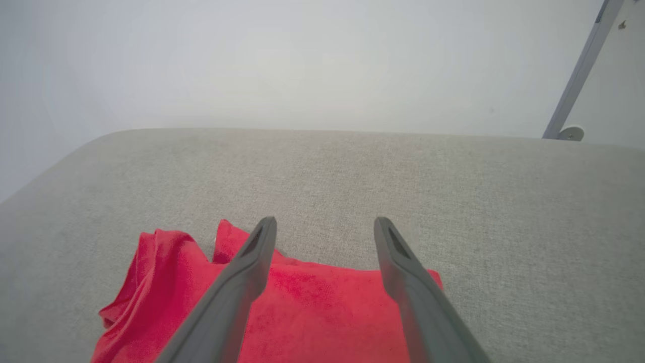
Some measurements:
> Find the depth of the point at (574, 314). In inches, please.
6.3 in.
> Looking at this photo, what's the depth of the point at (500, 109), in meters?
0.463 m.
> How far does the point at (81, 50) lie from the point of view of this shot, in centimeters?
62.4 cm.
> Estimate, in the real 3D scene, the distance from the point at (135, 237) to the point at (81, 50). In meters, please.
0.687 m.
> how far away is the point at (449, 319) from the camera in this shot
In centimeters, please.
6.3 cm.
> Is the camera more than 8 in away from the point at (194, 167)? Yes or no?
Yes.
